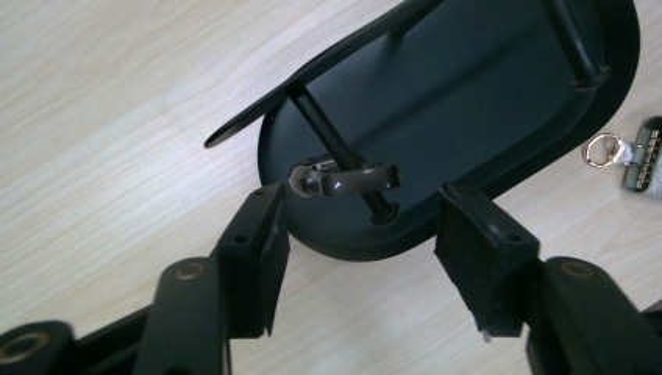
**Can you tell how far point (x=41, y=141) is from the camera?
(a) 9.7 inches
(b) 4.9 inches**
a

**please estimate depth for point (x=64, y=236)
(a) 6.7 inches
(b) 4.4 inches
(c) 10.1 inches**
c

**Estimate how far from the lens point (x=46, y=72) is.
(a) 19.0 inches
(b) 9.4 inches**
b

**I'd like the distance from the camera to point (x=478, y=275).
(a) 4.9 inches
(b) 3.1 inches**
b

